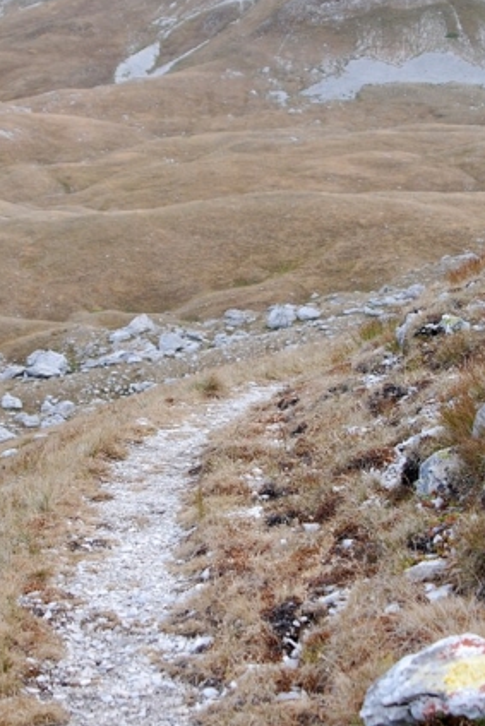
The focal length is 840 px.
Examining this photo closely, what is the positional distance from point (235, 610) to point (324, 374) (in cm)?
1211

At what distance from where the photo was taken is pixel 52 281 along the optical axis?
53741 mm

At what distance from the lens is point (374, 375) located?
17.6 m

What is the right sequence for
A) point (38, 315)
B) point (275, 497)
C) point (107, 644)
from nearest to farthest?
point (107, 644)
point (275, 497)
point (38, 315)

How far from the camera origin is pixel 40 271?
2172 inches

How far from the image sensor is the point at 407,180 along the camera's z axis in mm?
77031

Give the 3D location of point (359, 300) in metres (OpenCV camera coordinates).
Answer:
(5.64, -3.06, 41.11)

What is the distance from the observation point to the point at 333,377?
19.5 meters

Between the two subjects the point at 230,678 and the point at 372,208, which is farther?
the point at 372,208

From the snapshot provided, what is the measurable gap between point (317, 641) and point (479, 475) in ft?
9.95

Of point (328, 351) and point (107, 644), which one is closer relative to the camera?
point (107, 644)

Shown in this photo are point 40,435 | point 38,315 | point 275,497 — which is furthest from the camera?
point 38,315

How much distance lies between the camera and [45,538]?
1205cm

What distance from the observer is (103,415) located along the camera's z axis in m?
22.3

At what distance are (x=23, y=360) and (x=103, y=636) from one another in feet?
103

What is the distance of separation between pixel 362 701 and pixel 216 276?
1838 inches

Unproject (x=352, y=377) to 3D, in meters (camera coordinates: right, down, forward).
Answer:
(2.36, 0.30, 18.34)

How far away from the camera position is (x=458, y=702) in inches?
242

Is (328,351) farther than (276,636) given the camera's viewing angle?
Yes

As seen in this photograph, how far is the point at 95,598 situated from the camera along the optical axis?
10.4 m

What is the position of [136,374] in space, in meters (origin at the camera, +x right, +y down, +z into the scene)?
(-4.40, 0.45, 34.80)

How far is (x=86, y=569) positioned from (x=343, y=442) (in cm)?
484

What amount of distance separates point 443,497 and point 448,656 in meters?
3.86
